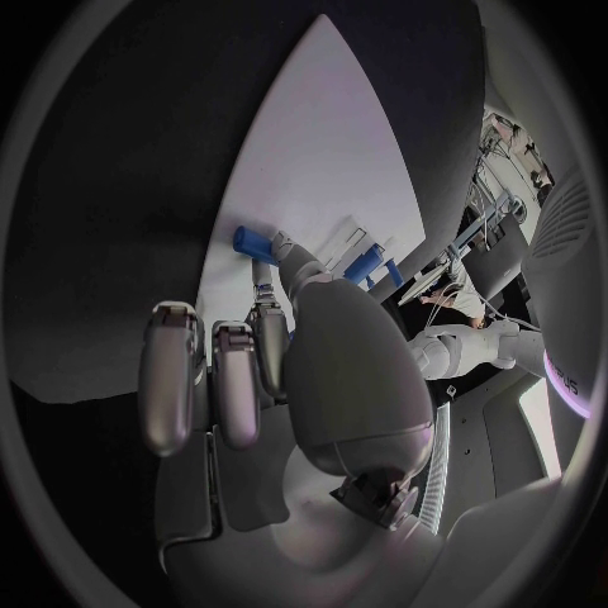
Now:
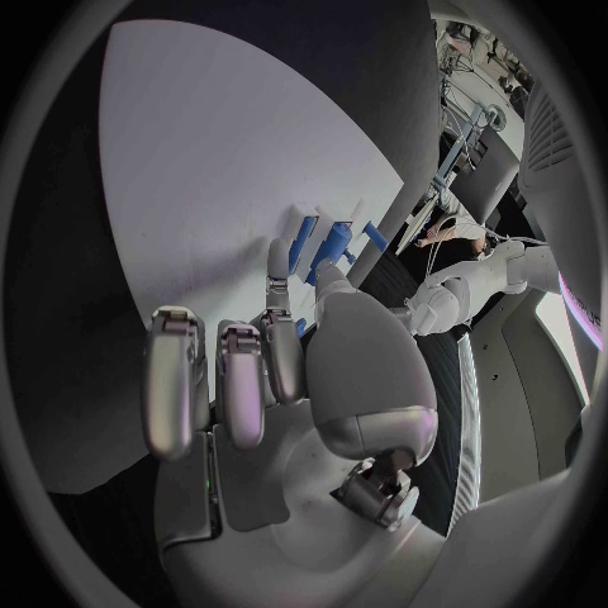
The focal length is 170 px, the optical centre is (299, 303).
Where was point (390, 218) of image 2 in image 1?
[405, 266]
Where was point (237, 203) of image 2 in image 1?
[322, 191]
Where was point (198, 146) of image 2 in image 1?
[322, 136]
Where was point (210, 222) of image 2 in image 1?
[301, 194]
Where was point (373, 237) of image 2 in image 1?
[391, 272]
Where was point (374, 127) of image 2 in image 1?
[419, 183]
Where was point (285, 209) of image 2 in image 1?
[345, 215]
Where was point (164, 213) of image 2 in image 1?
[279, 164]
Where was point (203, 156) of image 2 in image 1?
[321, 145]
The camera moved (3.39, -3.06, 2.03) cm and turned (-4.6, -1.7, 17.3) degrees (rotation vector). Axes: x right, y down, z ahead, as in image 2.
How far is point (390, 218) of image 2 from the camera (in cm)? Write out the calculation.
Same point in image 1: (405, 266)
Lens distortion: too large to triangulate
Depth by eye ≈ 37.9 cm
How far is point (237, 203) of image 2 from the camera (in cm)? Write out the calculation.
Same point in image 1: (322, 191)
Lens distortion: too large to triangulate
Depth by eye ≈ 8.7 cm
